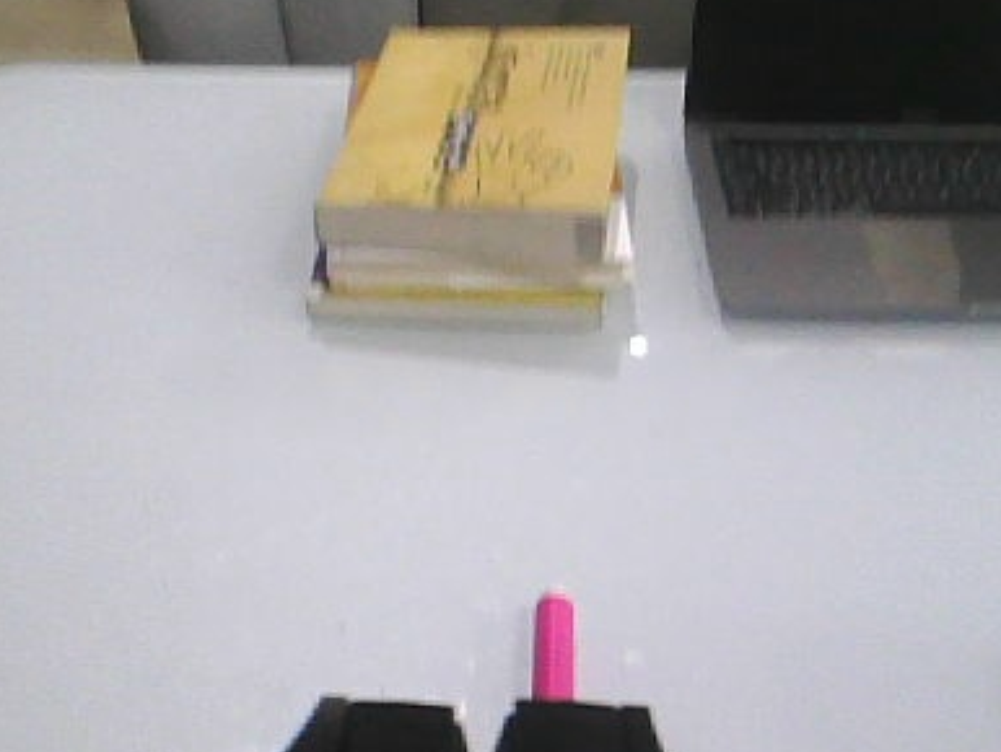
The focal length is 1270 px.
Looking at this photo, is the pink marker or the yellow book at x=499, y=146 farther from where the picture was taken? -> the yellow book
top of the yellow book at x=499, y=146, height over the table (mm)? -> approx. 67 mm
